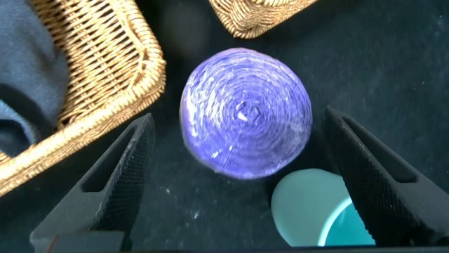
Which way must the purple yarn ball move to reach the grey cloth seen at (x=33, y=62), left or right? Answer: left
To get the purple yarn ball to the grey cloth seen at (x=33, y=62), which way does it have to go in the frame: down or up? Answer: up
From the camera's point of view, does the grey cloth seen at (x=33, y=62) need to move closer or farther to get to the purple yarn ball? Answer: closer
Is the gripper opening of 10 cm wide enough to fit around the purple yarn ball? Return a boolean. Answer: true
